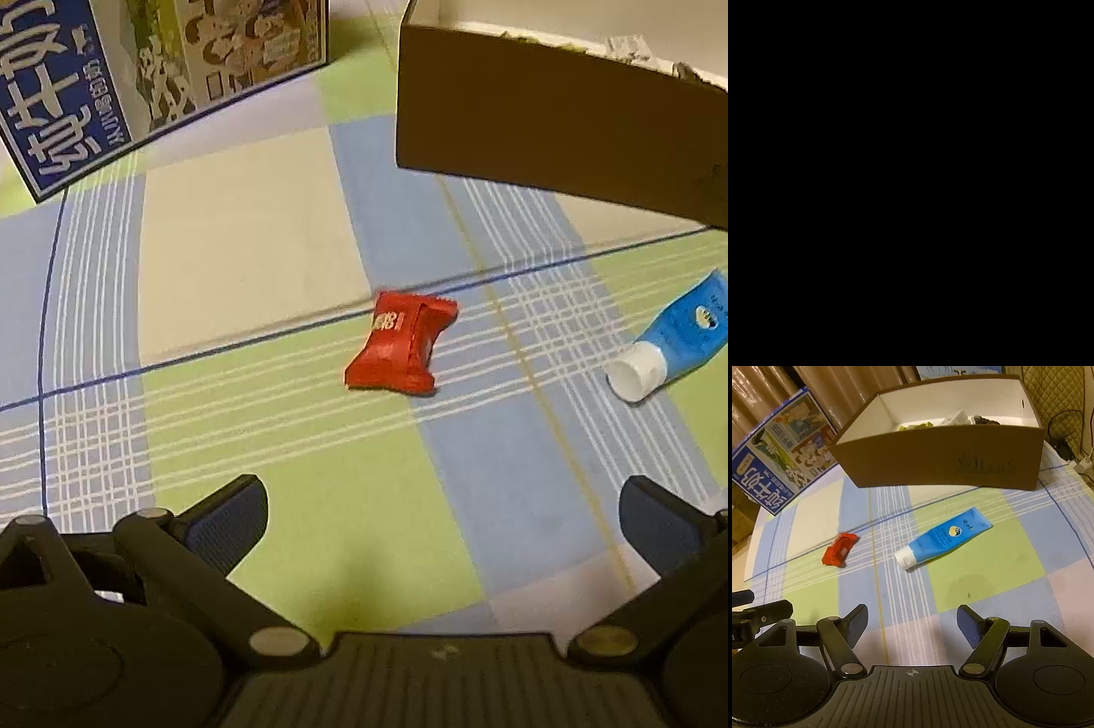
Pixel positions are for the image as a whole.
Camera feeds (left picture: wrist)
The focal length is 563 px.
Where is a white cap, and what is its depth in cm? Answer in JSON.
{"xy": [639, 371], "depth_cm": 29.3}
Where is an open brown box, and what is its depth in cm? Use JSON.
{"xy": [617, 131], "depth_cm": 33.3}
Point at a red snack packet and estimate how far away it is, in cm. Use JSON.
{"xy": [401, 345], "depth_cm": 29.5}
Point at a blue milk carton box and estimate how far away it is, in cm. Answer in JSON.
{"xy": [133, 19], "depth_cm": 29.4}
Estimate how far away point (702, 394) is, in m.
0.32
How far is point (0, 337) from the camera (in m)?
0.29
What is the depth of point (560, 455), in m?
0.29
